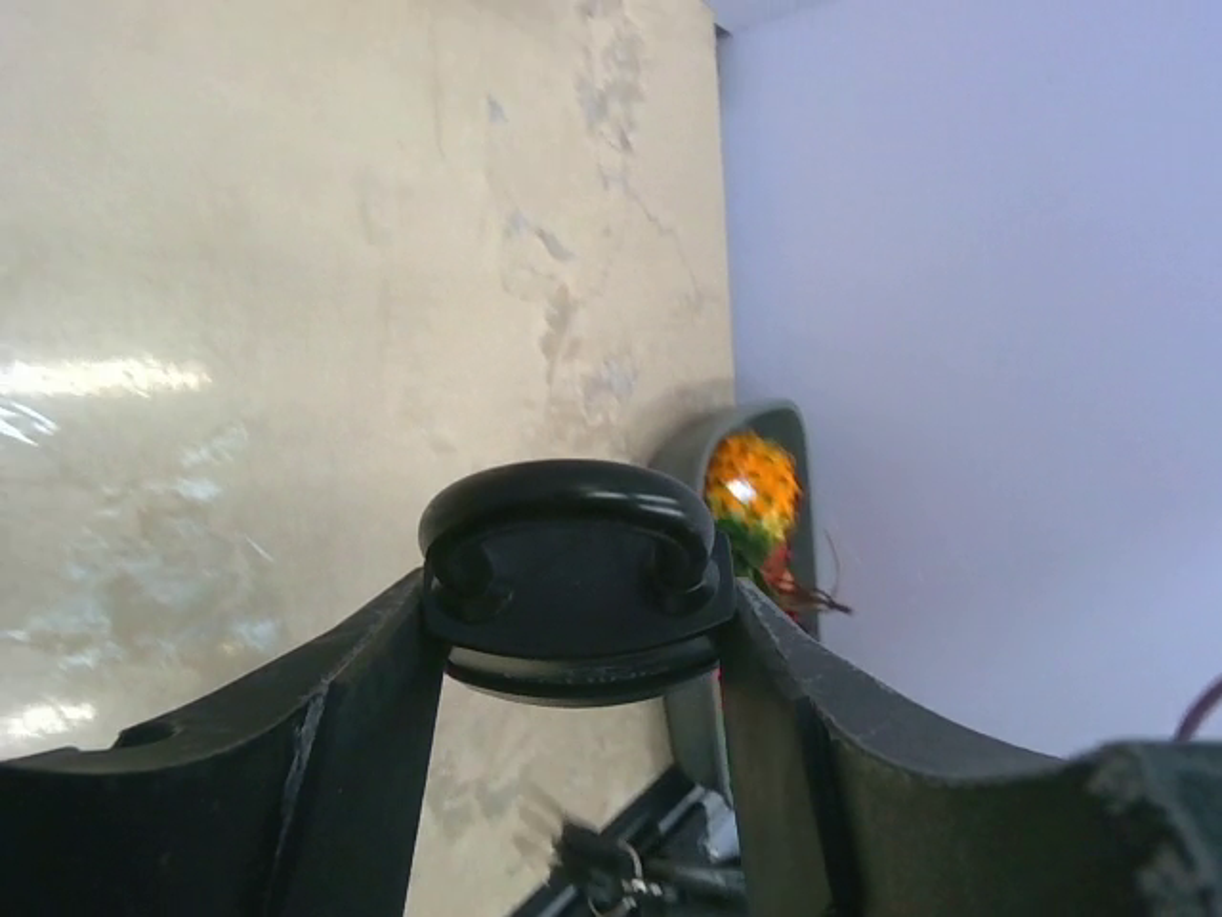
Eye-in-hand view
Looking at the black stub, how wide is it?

Roughly 5.3 centimeters.

